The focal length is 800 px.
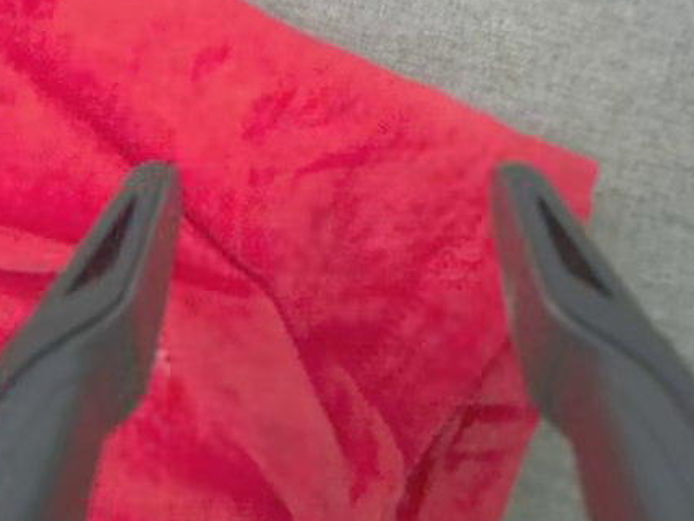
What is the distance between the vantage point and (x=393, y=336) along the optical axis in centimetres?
16.1

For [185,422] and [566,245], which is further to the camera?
[185,422]

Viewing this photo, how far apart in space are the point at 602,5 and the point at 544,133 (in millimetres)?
31

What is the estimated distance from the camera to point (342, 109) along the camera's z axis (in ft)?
0.516

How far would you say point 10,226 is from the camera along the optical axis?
0.530ft

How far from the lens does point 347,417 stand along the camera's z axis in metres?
0.160

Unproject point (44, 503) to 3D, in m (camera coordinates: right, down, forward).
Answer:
(-0.025, 0.020, 0.069)

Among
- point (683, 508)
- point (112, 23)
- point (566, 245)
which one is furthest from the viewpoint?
point (112, 23)

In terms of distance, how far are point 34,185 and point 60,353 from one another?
0.308 ft

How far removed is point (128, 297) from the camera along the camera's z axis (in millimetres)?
84

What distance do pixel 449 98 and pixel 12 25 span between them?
93mm

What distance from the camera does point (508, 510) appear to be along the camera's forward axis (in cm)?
16.9

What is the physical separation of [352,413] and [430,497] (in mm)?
22

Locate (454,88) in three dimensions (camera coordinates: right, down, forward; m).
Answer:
(0.023, -0.037, 0.166)

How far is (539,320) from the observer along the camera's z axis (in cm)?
8.9

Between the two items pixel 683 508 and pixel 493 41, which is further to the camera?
pixel 493 41

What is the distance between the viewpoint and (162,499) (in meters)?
0.164

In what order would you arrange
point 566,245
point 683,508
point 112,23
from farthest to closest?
point 112,23 > point 566,245 > point 683,508

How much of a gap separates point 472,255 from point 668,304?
0.043 meters

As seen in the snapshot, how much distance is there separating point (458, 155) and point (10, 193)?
9.2 centimetres

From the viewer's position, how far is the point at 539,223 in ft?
0.306

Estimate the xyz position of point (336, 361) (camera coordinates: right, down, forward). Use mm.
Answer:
(-2, 19, 162)

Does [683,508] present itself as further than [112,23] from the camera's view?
No
